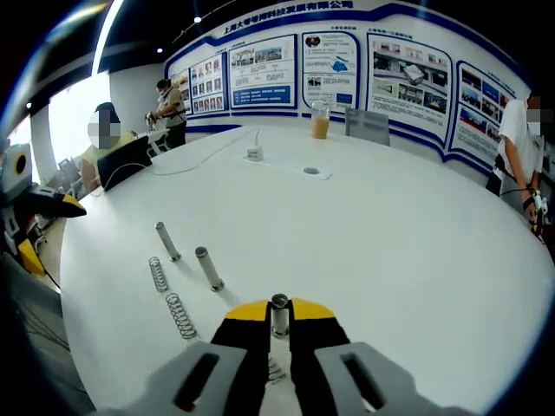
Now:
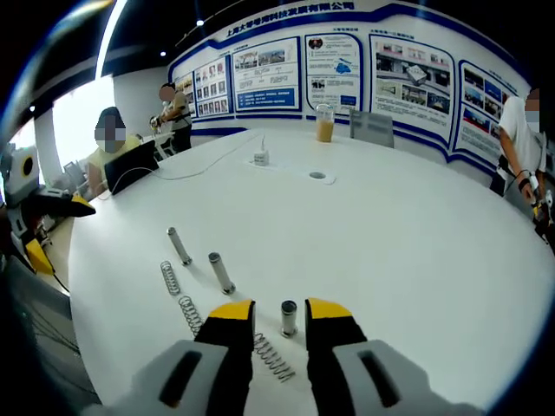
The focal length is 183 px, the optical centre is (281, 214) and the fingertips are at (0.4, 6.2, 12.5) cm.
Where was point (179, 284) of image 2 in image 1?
[166, 281]
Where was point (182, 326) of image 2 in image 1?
[170, 324]
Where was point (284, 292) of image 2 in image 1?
[272, 287]
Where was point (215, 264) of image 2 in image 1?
[202, 259]
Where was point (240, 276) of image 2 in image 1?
[231, 273]
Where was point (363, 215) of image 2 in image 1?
[359, 212]
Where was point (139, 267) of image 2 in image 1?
[128, 263]
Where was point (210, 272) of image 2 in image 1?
[197, 268]
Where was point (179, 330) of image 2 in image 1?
[167, 329]
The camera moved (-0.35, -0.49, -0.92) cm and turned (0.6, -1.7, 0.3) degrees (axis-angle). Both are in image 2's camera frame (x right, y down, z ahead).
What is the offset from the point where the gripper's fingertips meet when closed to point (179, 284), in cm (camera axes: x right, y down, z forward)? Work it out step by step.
Match in image 1: (166, 281)
Lens distortion: too large to triangulate
Depth by eye: about 19.2 cm
Right of the camera: about -12.9 cm
Down from the camera: about 8.9 cm
Offset = (right, down, depth) - fingertips = (-12.9, 8.9, 19.2) - (0.4, 6.2, 12.5) = (-13.3, 2.7, 6.7) cm
Between the fingers? no
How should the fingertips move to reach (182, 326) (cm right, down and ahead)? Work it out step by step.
Match in image 1: (170, 324)
Lens distortion: too large to triangulate
Depth by eye: about 14.7 cm
Right of the camera: about -10.5 cm
Down from the camera: about 12.0 cm
Offset = (right, down, depth) - fingertips = (-10.5, 12.0, 14.7) - (0.4, 6.2, 12.5) = (-10.9, 5.8, 2.2) cm
Between the fingers? no
